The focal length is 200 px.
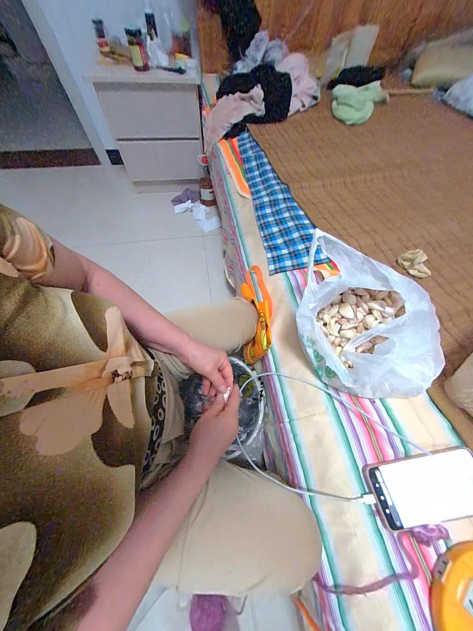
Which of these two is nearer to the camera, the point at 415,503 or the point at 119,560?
the point at 119,560

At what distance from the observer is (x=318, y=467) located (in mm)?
350

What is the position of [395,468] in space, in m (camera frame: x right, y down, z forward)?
(0.243, 0.234, 0.314)

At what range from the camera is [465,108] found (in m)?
0.926

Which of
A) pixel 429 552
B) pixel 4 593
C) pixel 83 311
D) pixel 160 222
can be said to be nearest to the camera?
pixel 4 593

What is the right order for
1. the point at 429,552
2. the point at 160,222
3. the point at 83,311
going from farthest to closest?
the point at 160,222, the point at 429,552, the point at 83,311

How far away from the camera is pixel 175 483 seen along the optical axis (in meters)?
0.304

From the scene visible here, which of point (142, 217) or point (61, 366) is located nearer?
point (61, 366)

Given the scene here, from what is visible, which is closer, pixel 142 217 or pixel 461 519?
pixel 461 519

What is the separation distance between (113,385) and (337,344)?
0.369 m

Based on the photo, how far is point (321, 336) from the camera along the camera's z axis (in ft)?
1.090

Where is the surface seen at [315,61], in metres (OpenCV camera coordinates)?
(0.436, -1.393, 1.125)

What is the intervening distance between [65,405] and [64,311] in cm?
8.8

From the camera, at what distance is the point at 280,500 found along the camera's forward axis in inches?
12.58

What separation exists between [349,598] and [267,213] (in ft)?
2.550

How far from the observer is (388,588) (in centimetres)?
26.6

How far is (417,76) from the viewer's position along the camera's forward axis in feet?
3.643

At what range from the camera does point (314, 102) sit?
1072 mm

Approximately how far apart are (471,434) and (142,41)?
2.124 meters

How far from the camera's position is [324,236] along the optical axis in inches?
12.06

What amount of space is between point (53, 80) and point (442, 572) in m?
1.829

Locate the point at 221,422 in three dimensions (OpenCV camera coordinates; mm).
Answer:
(-25, 181, 347)

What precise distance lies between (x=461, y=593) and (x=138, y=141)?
215.2 centimetres
